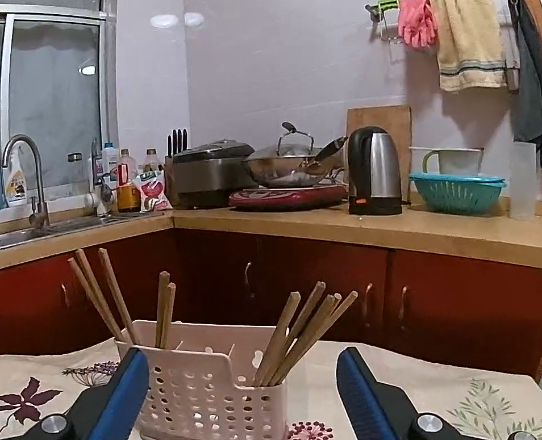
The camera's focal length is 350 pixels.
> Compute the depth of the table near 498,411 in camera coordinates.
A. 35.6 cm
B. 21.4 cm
A.
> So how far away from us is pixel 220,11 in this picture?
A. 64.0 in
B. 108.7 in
A.
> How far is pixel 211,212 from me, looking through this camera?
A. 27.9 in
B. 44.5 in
B.
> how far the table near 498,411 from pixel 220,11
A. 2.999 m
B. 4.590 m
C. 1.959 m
C.
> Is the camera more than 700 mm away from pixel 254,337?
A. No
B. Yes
A.
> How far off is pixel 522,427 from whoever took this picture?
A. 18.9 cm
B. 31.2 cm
B.
